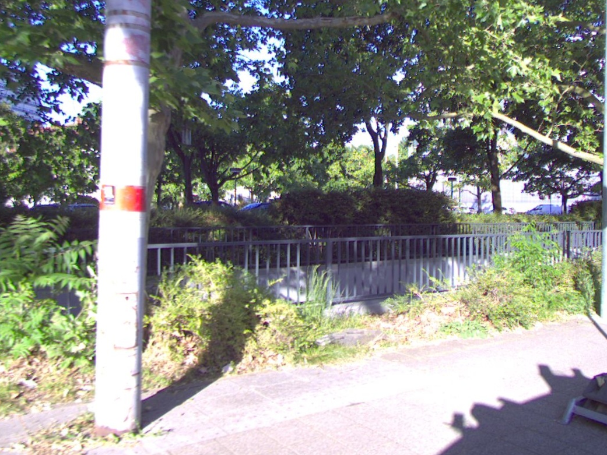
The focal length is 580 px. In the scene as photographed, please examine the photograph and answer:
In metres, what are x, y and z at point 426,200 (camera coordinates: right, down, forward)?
(3.41, -0.74, 16.23)

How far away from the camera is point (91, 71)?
5.22 metres

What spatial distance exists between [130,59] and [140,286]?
5.83ft

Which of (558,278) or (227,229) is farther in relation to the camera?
(227,229)

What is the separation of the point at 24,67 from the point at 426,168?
108 ft

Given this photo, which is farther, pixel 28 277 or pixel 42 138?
pixel 42 138

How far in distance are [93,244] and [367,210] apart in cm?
744

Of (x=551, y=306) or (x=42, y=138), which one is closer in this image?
(x=551, y=306)

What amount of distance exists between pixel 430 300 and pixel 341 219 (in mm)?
7525

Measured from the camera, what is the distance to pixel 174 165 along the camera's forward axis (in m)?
36.6

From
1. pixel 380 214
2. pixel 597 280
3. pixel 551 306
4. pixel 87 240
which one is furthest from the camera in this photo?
pixel 380 214

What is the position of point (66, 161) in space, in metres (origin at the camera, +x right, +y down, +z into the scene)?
(-22.04, -5.90, 52.95)

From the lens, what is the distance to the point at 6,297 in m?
4.10

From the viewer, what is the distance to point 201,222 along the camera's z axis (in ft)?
43.0

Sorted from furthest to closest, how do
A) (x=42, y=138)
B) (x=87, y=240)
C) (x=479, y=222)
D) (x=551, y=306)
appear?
1. (x=479, y=222)
2. (x=42, y=138)
3. (x=87, y=240)
4. (x=551, y=306)

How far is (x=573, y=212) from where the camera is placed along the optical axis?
22.2m

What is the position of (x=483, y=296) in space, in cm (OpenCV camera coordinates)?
(219, 80, 716)

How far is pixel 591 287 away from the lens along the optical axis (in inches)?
324

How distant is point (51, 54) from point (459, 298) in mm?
5411

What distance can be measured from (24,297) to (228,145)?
2654 cm

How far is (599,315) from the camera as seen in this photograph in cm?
753

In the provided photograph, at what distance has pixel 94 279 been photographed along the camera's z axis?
10122mm

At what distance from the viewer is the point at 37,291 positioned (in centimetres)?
441
